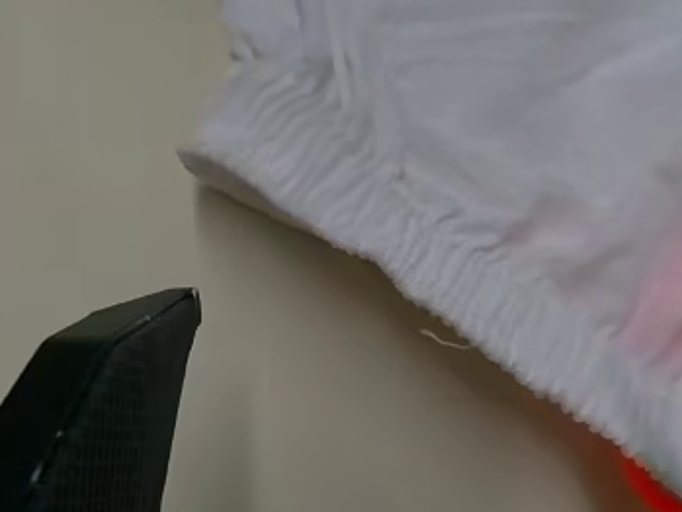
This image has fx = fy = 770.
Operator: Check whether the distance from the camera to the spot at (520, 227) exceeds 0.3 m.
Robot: nope
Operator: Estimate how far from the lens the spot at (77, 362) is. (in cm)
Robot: approximately 7.4 cm
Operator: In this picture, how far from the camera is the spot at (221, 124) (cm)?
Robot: approximately 12.7 cm
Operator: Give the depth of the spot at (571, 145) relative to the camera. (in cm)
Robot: approximately 13.5 cm
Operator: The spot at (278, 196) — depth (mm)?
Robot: approximately 123 mm
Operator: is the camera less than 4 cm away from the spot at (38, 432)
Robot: nope
